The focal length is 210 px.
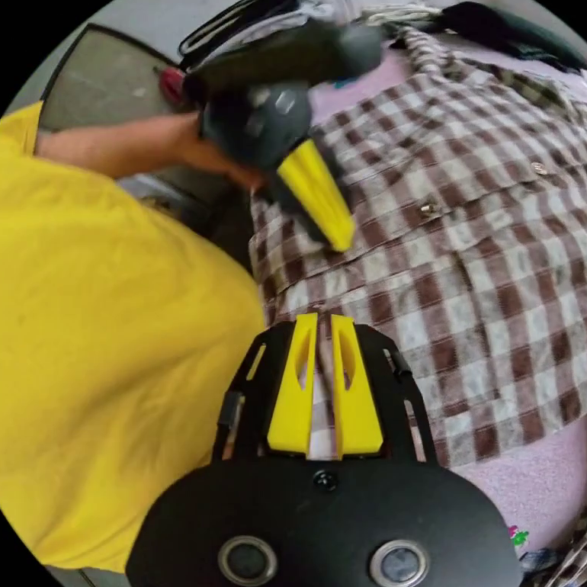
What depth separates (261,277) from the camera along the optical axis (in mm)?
338

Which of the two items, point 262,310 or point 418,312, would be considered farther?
point 262,310

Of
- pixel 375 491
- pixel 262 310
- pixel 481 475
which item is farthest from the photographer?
pixel 262 310

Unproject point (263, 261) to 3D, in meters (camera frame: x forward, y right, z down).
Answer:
(0.338, -0.048, -0.051)

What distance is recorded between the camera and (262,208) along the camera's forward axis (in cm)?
36.2

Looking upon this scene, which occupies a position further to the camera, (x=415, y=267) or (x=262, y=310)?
(x=262, y=310)

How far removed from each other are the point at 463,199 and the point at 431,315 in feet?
0.524

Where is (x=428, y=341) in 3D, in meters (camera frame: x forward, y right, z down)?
(0.194, 0.145, 0.050)

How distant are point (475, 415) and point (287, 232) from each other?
1.119 ft

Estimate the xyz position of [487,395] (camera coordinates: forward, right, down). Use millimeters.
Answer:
(146, 203, 104)

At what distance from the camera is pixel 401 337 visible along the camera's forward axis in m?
0.209

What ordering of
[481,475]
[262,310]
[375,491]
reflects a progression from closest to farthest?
[375,491] < [481,475] < [262,310]

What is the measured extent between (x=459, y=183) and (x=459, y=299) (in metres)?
0.160

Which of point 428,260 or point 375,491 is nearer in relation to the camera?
point 375,491

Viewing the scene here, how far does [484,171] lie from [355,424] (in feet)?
1.114

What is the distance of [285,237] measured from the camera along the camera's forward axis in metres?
0.316

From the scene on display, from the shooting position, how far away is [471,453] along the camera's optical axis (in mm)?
135

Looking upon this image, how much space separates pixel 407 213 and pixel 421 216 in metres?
0.018

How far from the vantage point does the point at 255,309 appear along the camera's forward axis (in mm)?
315

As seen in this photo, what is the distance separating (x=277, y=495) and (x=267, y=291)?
0.968 ft

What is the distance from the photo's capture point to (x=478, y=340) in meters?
0.166

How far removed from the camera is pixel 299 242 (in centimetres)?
30.0

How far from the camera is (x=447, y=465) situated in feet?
0.473
